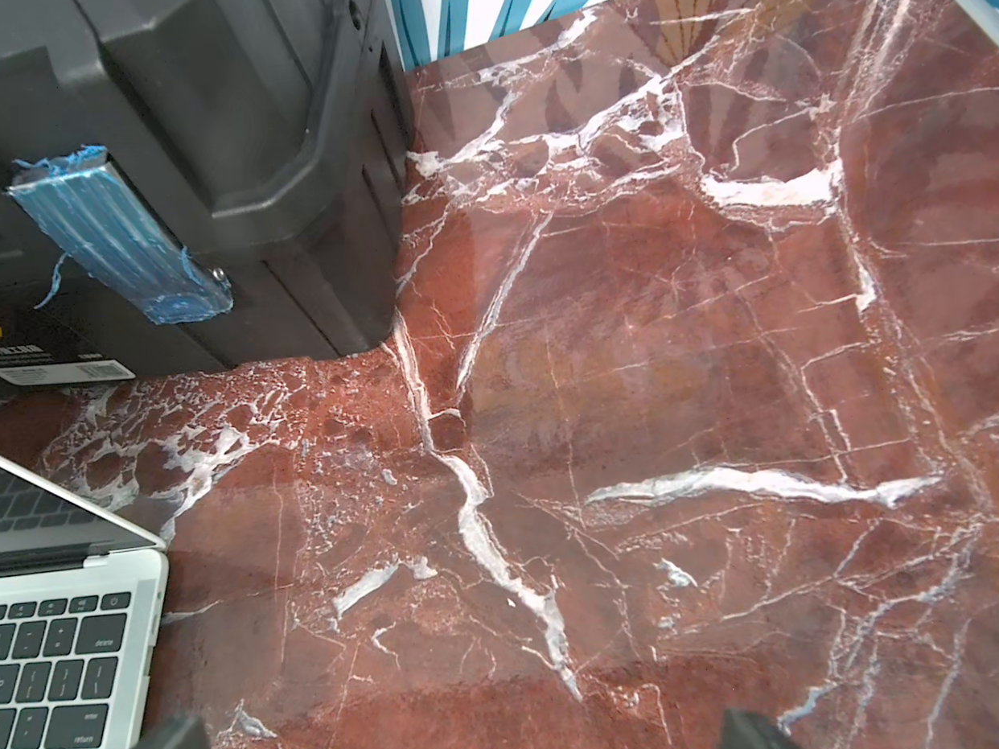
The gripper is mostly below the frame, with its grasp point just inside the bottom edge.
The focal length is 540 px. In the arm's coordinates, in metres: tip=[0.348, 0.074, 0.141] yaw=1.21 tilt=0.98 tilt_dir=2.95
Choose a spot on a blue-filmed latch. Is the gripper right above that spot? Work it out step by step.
Blue-filmed latch: pixel (121, 240)
Going straight down, the gripper lands at: (545, 744)
Offset right in the image: about -0.136 m
Offset up in the image: about 0.154 m
Image right, in the arm's axes = (cos(yaw), sin(yaw)) = (cos(1.21), sin(1.21)) = (0.353, 0.936)
Image up, in the arm's axes = (-sin(yaw), cos(yaw)) = (-0.936, 0.353)
Move = offset right * image right + offset up * image up = -0.136 * (0.353, 0.936) + 0.154 * (-0.936, 0.353) = (-0.192, -0.073) m
Goal = tip + move = (0.348, 0.074) + (-0.192, -0.073) = (0.156, 0.001) m
Distance to move = sqrt((-0.192)^2 + (-0.073)^2) = 0.205 m
Lined up (within 0.02 m)? 0.205 >= 0.02, so no
